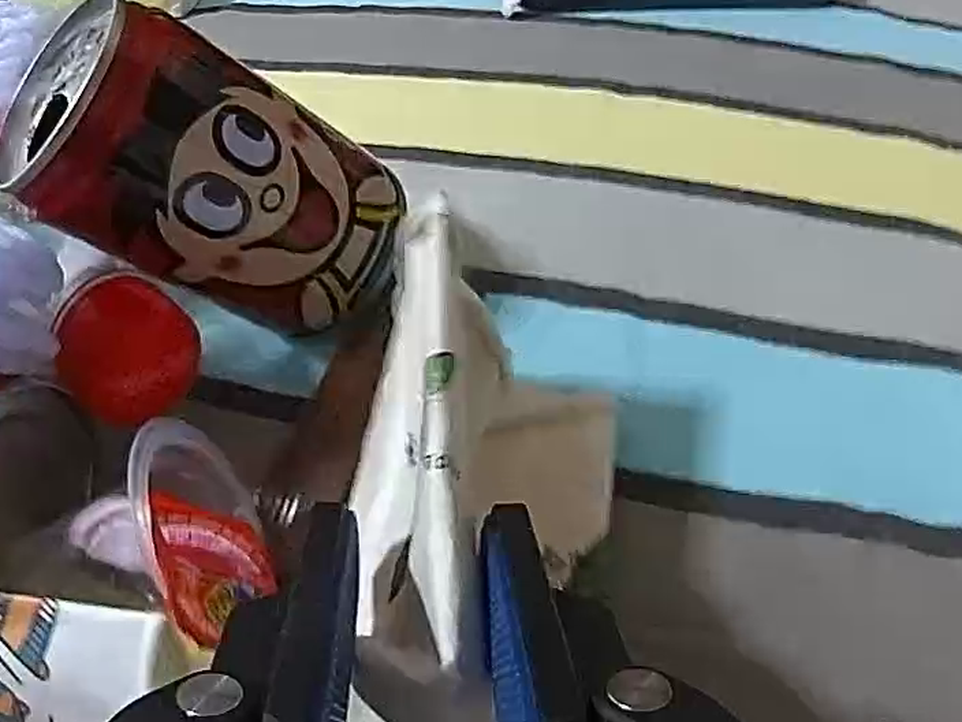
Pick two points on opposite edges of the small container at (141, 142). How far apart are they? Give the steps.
True span: about 4.5 cm
Edges: (159, 277), (257, 77)
Span in the image = sqrt((257 - 159)^2 + (277 - 77)^2) = 223 px
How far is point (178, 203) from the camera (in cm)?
15.6
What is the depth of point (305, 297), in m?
0.184
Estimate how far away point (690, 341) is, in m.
0.189
